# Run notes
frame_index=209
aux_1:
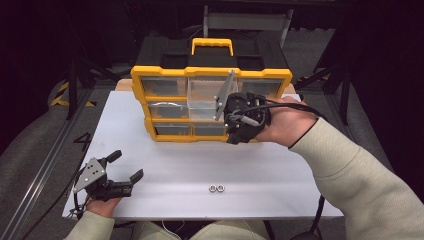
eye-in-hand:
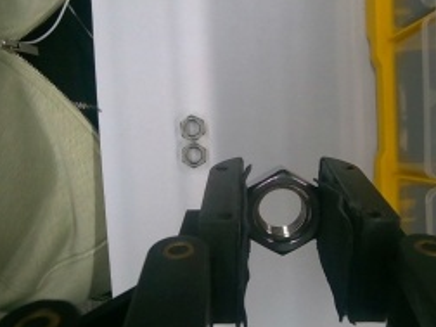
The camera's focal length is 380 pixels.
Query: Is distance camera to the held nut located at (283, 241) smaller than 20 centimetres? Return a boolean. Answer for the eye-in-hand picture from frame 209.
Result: True
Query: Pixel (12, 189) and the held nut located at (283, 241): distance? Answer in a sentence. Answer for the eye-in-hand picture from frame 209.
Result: The straight-line distance between pixel (12, 189) and the held nut located at (283, 241) is 29.8 centimetres.
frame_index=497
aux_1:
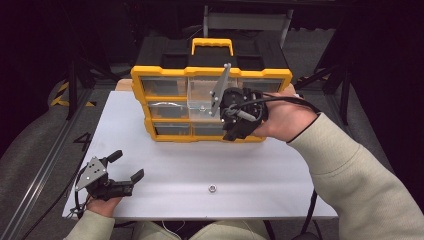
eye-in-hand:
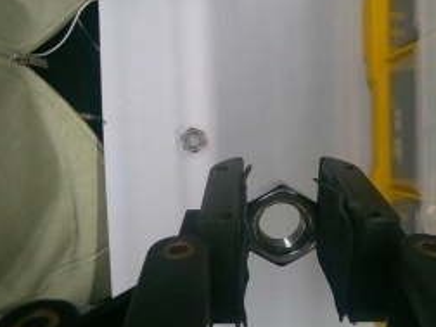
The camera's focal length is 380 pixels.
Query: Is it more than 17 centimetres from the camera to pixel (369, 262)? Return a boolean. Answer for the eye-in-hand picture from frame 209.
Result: False
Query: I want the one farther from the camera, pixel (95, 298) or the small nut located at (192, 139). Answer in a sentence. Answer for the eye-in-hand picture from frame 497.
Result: Of pixel (95, 298) and the small nut located at (192, 139), the camera is farther from pixel (95, 298).
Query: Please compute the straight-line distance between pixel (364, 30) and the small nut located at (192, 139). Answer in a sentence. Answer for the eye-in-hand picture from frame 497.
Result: The direct distance between pixel (364, 30) and the small nut located at (192, 139) works out to 19.6 centimetres.
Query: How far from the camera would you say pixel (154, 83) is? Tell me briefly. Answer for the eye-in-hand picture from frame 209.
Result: The range from the camera to pixel (154, 83) is 33.9 centimetres.
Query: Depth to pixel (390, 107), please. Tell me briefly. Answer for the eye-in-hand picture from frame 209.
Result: Along the camera's viewing axis, pixel (390, 107) is 32.5 centimetres out.
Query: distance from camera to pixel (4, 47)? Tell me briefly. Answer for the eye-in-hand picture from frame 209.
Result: Pixel (4, 47) is at a depth of 31.8 centimetres.
